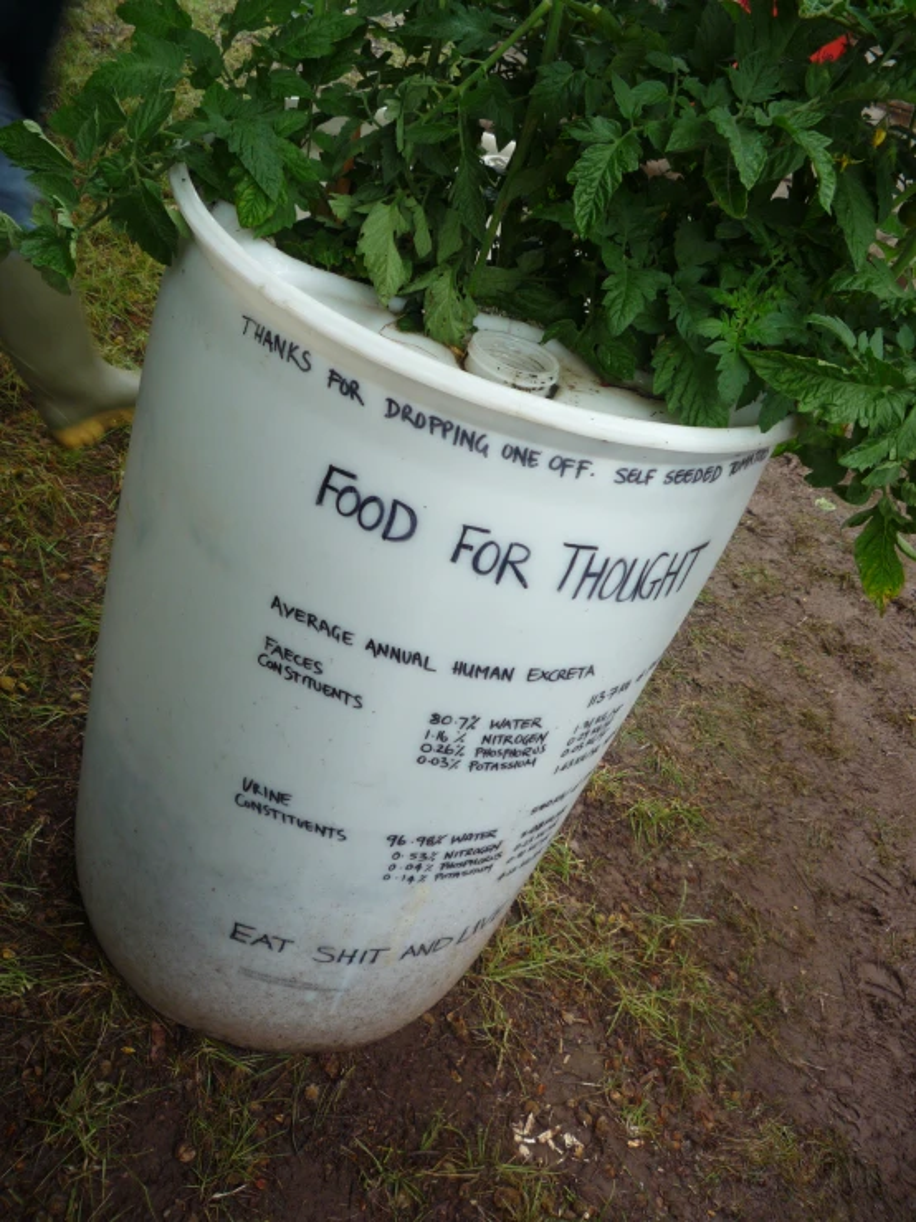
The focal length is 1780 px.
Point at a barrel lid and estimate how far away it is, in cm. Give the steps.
Position in the image: (490, 356)
Endpoints: (182, 212), (782, 440)
Apparent size = √((782 − 182)² + (440 − 212)²) = 642 px
True size ≈ 57.9 cm
Distance from the camera = focal length × true size ÷ apparent size = 1780 × 57.9 ÷ 642 = 160.5 cm
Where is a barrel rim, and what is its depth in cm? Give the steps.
Position in the image: (453, 374)
Endpoints: (176, 200), (776, 443)
Apparent size = √((776 − 176)² + (443 − 200)²) = 647 px
True size ≈ 55.9 cm
Distance from the camera = focal length × true size ÷ apparent size = 1780 × 55.9 ÷ 647 = 153.8 cm
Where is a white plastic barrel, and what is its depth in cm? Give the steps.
Position in the image: (362, 637)
Endpoints: (230, 1040), (481, 319)
Apparent size = √((481 − 230)² + (1040 − 319)²) = 763 px
True size ≈ 73.9 cm
Distance from the camera = focal length × true size ÷ apparent size = 1780 × 73.9 ÷ 763 = 172.4 cm
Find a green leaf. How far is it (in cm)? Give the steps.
Position in the image: (827, 387)
Endpoints: (748, 359), (901, 409)
Apparent size = √((901 − 748)² + (409 − 359)²) = 161 px
True size ≈ 14.1 cm
Distance from the camera = focal length × true size ÷ apparent size = 1780 × 14.1 ÷ 161 = 155.9 cm
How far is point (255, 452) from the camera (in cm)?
161.9
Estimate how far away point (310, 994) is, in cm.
210.0
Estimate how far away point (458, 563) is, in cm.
161.1
